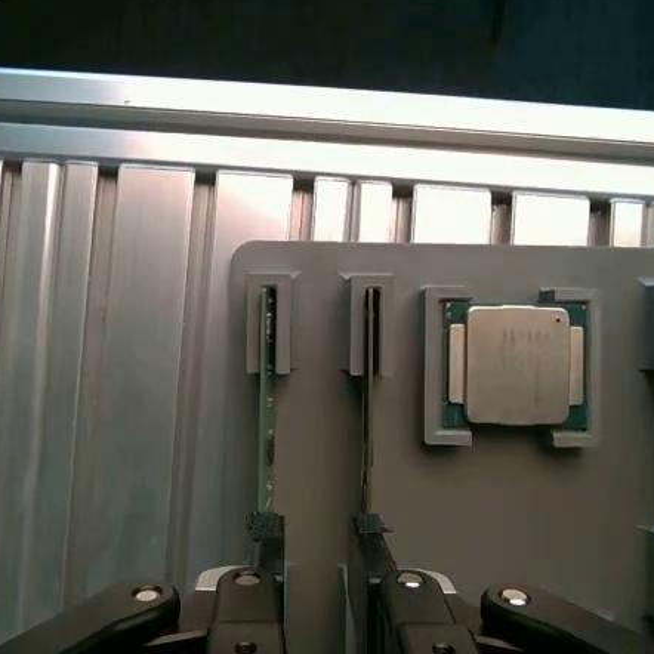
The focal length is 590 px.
[request] What's the grasp width for the square silver processor at pixel (518, 344) (centimetres)? Return JSON.
[reply] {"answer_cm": 3.7}
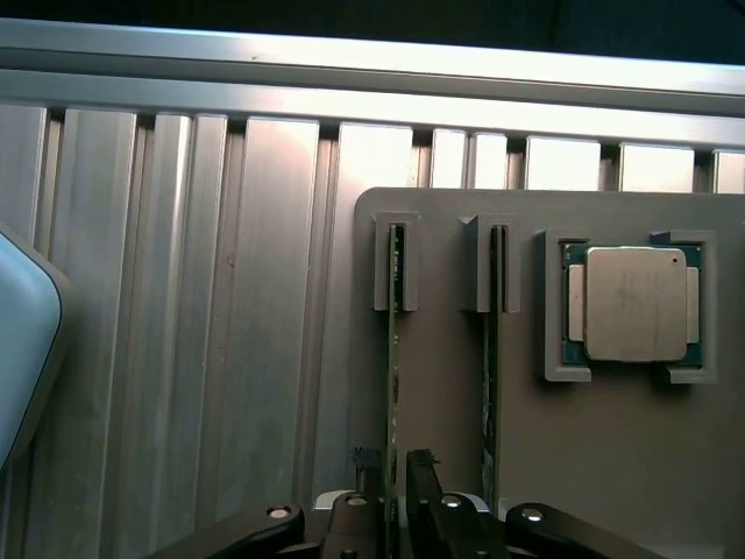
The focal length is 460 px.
[request] What's the grasp width for the square silver processor chip at pixel (634, 284) (centimetres)? Return JSON.
[reply] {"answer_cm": 3.7}
